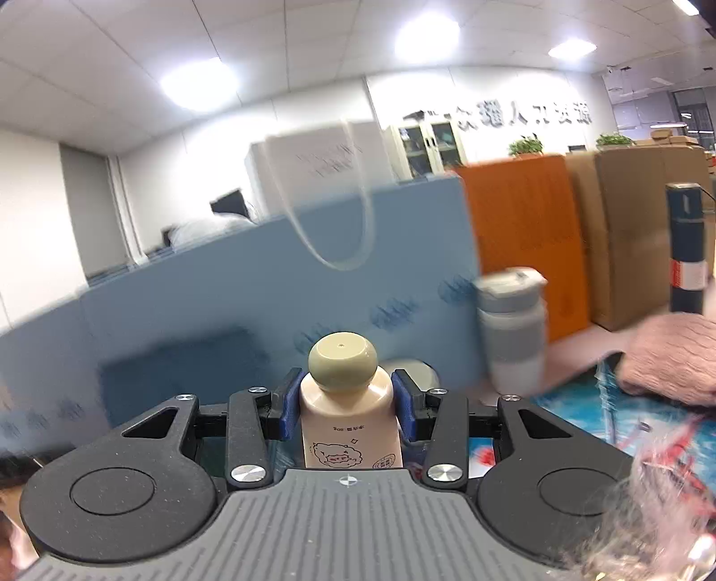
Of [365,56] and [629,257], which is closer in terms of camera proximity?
[629,257]

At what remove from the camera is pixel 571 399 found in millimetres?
313

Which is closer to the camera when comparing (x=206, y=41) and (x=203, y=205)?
(x=206, y=41)

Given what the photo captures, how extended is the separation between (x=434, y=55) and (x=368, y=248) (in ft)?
13.681

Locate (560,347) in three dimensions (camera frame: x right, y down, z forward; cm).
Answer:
(32.4, 7.6, 42.3)

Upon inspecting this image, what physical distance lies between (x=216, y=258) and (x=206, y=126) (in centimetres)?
414.8

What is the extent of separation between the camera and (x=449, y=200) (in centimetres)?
36.1

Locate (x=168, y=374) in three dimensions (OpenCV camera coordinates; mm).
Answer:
(-180, 80, 302)

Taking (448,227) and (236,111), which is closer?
(448,227)

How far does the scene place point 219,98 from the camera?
310.1 cm

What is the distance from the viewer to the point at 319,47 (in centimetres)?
258.7

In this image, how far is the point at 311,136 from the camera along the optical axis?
33.5 cm

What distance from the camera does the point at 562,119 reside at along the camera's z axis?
12.346ft

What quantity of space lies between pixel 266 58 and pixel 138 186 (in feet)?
7.621

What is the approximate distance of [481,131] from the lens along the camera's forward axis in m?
3.765

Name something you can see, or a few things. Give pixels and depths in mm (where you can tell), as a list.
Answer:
- grey-white tumbler (513, 331): 330 mm
- printed mat (582, 416): 280 mm
- cream bottle (349, 416): 103 mm
- pink cloth (671, 362)

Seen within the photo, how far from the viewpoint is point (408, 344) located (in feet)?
1.240

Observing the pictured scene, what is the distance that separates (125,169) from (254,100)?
1941 mm
